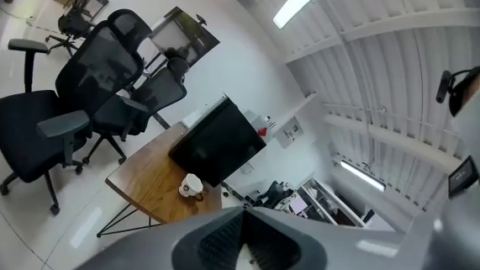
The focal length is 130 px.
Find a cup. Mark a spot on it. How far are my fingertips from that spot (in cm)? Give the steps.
Where the fingertips would meet: at (248, 203), depth: about 11.0 cm
Cup: at (190, 184), depth: about 55.0 cm
Forward = object depth - fingertip depth = 55.0 - 11.0 = 44.0 cm
Right of the fingertips: about -23.7 cm
Down from the fingertips: about 13.1 cm
Distance = sqrt(forward^2 + right^2 + down^2) = sqrt(44.0^2 + (-23.7)^2 + 13.1^2) = 51.7 cm
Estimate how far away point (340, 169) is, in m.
3.258
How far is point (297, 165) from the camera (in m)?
2.939
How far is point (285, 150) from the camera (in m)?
2.698
